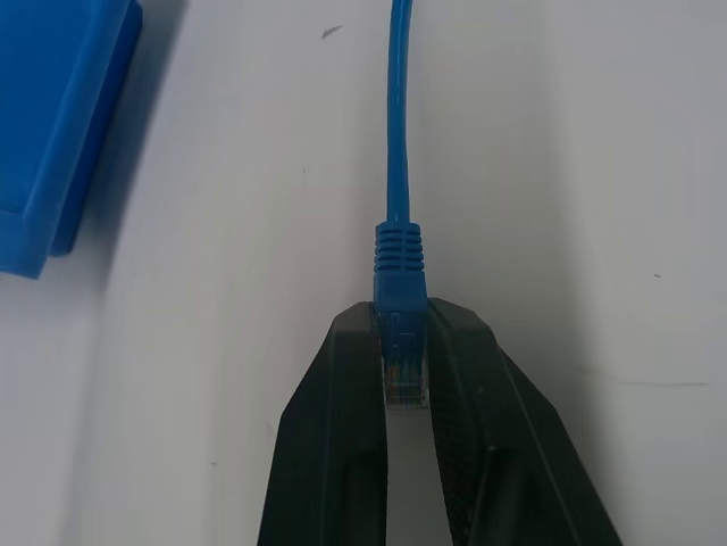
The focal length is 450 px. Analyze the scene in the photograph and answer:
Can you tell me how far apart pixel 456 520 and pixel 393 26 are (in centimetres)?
10.9

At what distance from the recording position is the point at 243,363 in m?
0.11

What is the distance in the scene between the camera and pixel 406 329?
0.298 ft

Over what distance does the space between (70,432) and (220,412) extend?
0.05m

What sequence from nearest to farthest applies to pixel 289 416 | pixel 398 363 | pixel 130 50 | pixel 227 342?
pixel 289 416 < pixel 398 363 < pixel 227 342 < pixel 130 50

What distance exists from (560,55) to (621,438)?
0.289 ft

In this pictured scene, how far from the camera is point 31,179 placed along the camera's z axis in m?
0.11

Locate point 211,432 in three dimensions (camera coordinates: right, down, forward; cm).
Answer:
(-3.8, 4.0, 11.2)

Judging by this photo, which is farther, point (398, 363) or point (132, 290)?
point (132, 290)

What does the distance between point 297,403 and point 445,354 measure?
0.03m

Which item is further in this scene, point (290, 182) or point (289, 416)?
point (290, 182)

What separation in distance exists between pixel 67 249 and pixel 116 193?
24 millimetres

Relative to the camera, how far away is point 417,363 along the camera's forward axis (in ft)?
0.30

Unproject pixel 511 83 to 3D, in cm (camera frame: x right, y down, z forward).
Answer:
(3.6, -4.7, 10.8)

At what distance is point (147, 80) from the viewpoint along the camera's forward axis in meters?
0.16

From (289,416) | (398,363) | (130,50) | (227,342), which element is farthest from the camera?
(130,50)

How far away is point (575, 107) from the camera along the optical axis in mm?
104

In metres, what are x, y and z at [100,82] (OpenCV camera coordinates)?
(-0.078, -0.057, 0.131)

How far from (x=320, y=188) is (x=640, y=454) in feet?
0.30

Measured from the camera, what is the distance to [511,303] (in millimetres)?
96

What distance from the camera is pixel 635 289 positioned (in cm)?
9.1

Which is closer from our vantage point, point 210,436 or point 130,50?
point 210,436

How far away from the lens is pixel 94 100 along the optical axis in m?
0.13
